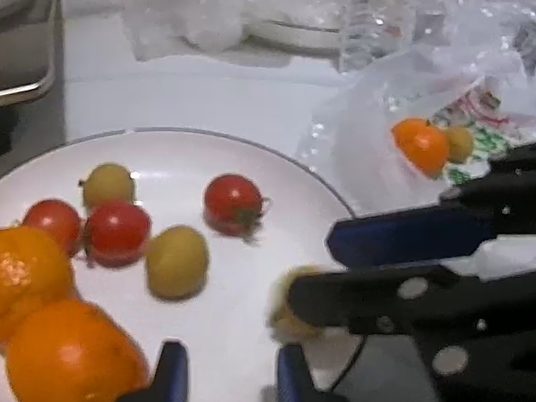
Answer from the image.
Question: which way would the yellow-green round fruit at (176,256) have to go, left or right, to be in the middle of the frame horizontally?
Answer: right

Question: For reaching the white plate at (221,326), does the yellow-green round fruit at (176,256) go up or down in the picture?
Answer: down

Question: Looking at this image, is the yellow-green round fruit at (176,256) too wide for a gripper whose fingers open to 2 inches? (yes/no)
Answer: no

